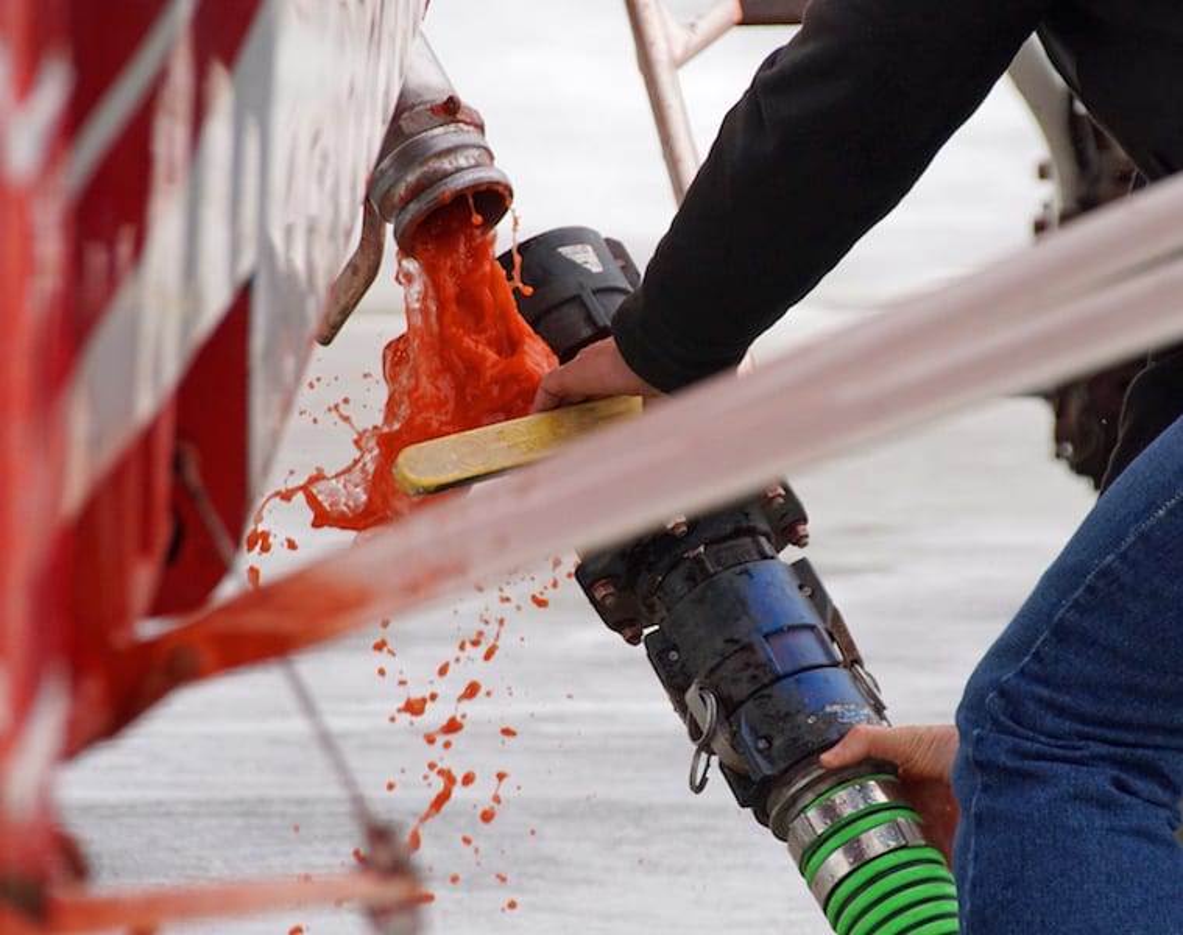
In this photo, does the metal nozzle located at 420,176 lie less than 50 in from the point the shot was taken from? no
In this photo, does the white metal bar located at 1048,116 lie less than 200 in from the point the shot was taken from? yes
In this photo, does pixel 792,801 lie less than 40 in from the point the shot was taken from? no
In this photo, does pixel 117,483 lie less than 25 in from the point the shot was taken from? no
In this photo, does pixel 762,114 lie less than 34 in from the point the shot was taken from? no
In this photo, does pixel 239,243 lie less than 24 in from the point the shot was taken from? no
